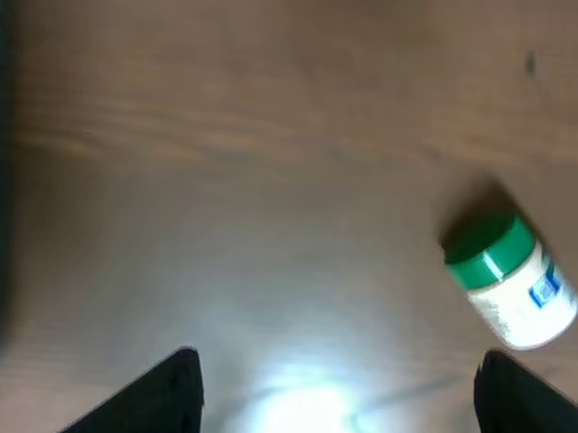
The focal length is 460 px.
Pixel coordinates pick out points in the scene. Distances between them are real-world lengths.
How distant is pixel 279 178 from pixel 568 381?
0.306m

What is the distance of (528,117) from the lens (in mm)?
359

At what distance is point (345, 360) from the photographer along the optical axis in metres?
0.372

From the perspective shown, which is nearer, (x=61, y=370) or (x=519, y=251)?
(x=519, y=251)

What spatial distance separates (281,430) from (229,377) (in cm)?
6.2

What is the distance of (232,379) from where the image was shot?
0.373 m

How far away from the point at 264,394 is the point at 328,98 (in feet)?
0.800

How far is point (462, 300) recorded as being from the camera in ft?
1.211

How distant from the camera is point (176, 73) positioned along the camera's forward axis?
0.358 metres

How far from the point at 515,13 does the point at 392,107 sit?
0.130 m

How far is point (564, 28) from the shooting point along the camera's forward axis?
1.163 ft

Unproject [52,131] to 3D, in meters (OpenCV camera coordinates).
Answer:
(-0.177, -0.064, 0.360)

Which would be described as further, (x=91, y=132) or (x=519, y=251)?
(x=91, y=132)

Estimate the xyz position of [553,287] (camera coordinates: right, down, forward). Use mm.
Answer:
(187, 51, 304)

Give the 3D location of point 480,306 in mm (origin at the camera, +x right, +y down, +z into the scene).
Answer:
(139, 65, 319)

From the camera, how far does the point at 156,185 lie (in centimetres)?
36.3

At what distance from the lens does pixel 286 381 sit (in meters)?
0.373

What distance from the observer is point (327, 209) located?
0.364 metres

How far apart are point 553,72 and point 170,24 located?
12.23 inches

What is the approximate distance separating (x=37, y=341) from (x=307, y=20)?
326 mm
